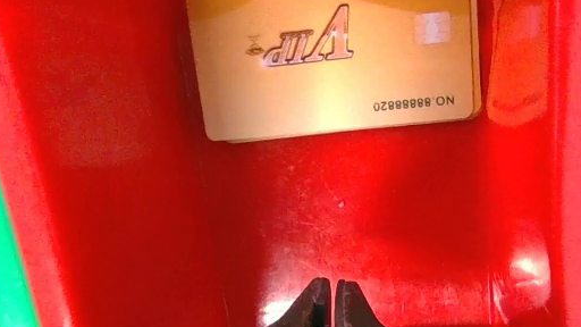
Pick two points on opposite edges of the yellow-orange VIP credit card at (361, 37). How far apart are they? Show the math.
Real size ≈ 8.7 cm
Opposite edges: (194, 53), (472, 27)
Apparent size = √((472 - 194)² + (53 - 27)²) = 279 px
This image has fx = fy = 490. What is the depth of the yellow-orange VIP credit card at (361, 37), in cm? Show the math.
Distance = focal length × real size / apparent size = 490 × 8.7 / 279 = 15.3 cm
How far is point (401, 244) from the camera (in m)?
0.18
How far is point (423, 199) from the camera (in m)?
0.17
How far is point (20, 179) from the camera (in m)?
0.10
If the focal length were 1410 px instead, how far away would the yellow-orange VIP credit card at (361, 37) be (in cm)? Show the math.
Distance = focal length × real size / apparent size = 1410 × 8.7 / 279 = 44.0 cm
